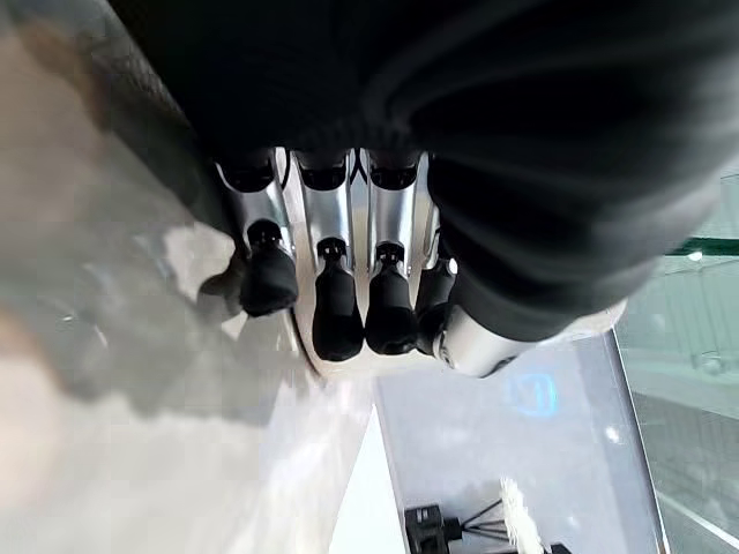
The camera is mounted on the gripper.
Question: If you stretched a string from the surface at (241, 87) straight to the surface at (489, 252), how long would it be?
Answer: 5 cm.

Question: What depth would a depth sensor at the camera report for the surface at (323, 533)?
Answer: 15 cm.

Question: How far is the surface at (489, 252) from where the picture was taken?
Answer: 6 cm.

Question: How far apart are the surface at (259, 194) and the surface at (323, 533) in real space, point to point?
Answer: 14 cm.

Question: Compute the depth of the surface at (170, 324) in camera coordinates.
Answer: 7 cm.

